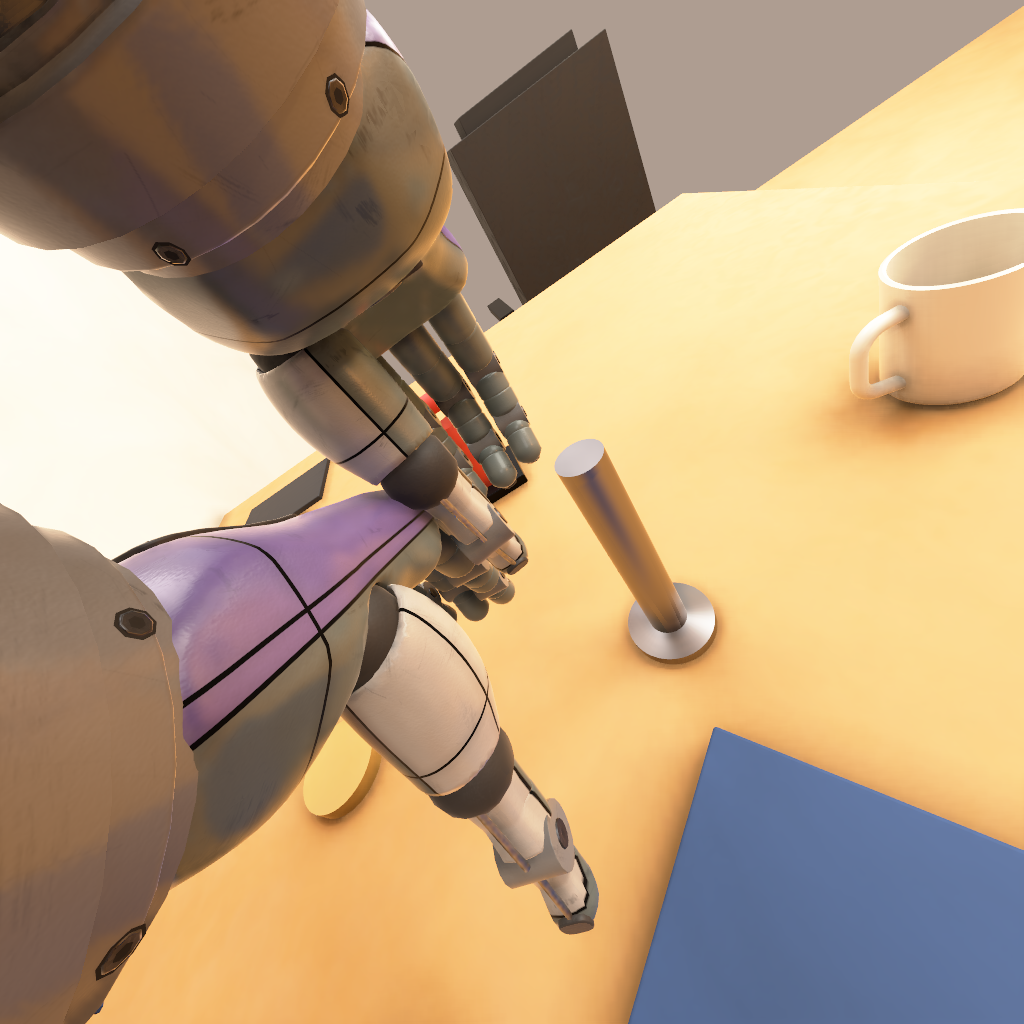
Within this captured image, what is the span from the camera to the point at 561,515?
1.462 feet

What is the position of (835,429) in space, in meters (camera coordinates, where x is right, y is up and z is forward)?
(0.262, 0.067, 0.347)

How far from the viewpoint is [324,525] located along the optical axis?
0.293 ft

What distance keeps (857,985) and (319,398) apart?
273 millimetres

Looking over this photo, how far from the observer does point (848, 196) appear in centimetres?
56.8

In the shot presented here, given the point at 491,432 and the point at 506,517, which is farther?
the point at 506,517

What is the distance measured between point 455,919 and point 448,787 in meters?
0.250

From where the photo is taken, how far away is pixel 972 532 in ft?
0.833

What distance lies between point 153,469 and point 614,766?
114.9 cm

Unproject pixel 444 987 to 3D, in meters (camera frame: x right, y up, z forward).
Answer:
(-0.038, -0.267, 0.240)

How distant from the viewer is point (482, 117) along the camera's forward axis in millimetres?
1109

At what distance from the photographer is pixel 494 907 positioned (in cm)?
25.3

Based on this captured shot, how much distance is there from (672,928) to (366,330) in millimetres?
275

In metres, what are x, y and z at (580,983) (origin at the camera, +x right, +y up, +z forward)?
(0.034, -0.235, 0.214)

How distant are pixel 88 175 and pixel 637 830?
31.4 cm

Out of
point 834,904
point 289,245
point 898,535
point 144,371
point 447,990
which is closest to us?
point 289,245

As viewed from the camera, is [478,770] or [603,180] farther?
[603,180]

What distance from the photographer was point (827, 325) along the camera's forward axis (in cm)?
42.9

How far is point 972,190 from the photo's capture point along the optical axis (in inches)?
17.76

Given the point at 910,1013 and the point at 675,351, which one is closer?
the point at 910,1013

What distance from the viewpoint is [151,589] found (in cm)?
5.7

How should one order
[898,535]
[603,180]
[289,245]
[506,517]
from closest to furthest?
[289,245] → [898,535] → [506,517] → [603,180]

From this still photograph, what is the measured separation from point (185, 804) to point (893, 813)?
10.09 inches
